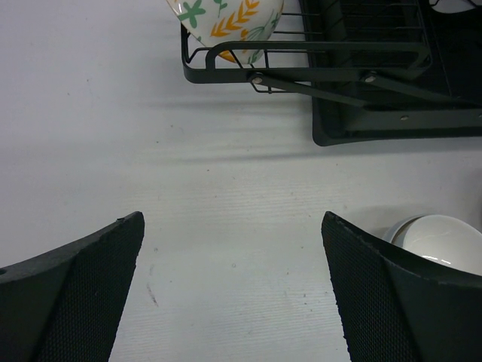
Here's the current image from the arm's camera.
Question: How far are the pincers' tips from the yellow patterned bowl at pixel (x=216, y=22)? Use millimeters.
Answer: About 154 mm.

